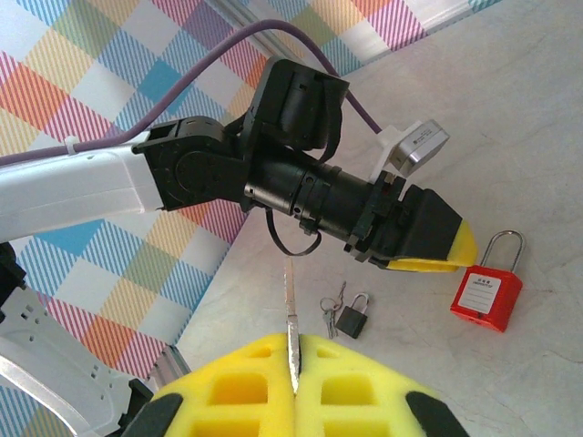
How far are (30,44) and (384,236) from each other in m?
0.739

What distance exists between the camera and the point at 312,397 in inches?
2.48

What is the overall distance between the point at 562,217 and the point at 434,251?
0.122m

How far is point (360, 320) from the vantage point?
0.385m

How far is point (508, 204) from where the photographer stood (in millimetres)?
334

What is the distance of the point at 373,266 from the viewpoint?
429 mm

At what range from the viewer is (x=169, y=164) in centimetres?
26.6

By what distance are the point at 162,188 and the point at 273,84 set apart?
0.116 metres

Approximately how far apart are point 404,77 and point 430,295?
16.29 inches

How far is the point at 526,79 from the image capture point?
39.8 cm

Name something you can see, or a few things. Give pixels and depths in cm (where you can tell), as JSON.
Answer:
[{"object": "red padlock", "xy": [487, 292], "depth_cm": 28.5}, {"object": "thin metal key", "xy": [291, 309]}]

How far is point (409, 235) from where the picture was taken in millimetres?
266

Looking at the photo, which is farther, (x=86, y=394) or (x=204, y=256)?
(x=204, y=256)

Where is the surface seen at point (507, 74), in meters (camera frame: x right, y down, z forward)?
(0.264, -0.174, 0.424)

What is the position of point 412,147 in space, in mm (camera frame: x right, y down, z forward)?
(106, -62, 302)

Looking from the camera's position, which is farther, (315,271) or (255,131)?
(315,271)

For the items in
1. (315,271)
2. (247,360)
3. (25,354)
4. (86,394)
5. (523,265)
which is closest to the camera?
(247,360)

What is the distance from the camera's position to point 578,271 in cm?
26.2
